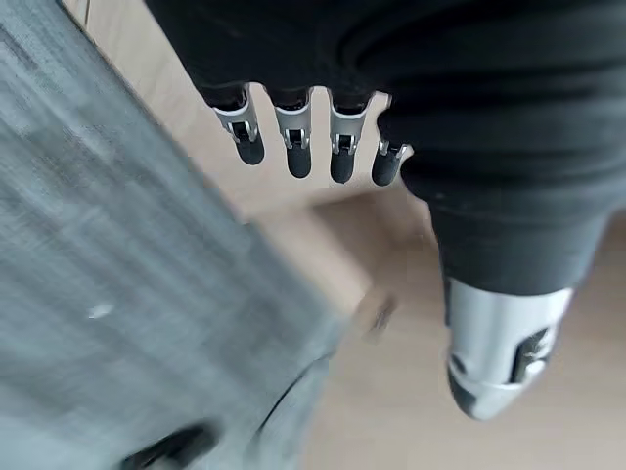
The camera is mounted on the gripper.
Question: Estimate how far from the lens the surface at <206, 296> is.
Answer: Estimated at 67.6 cm.

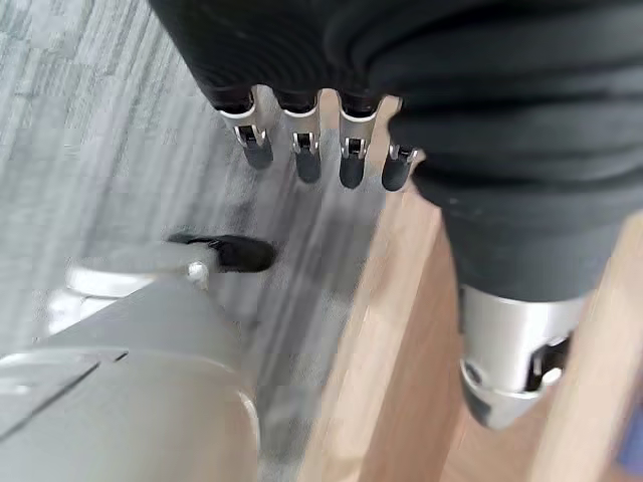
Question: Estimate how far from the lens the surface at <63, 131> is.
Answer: Estimated at 48.6 cm.

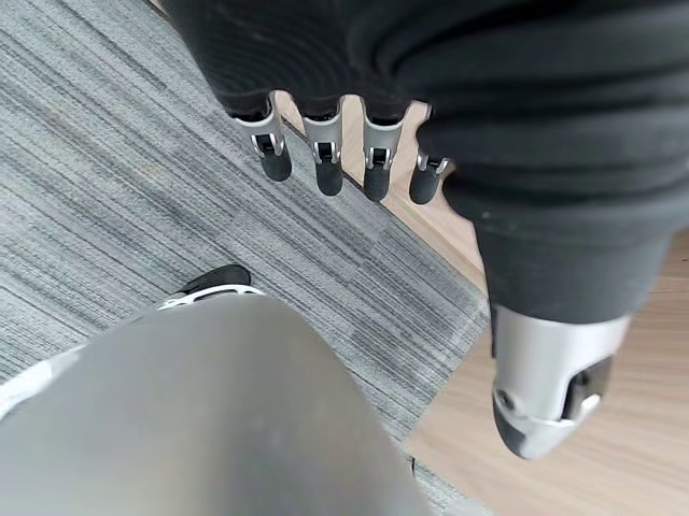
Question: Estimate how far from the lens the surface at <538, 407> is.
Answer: Estimated at 7.7 cm.

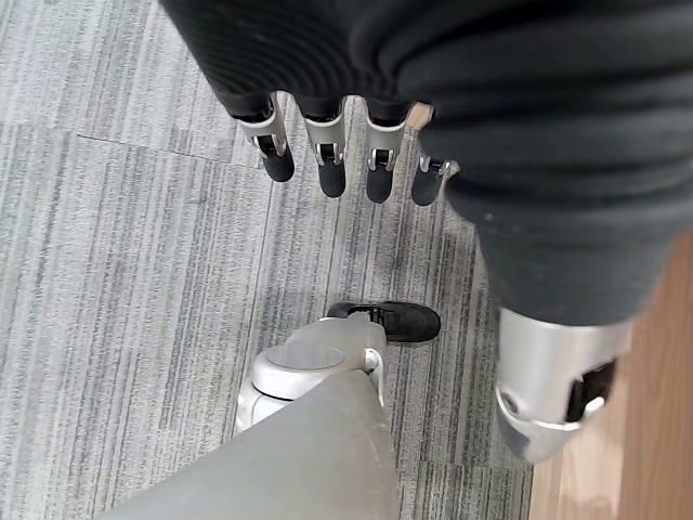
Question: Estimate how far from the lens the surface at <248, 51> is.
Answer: Estimated at 7.1 cm.

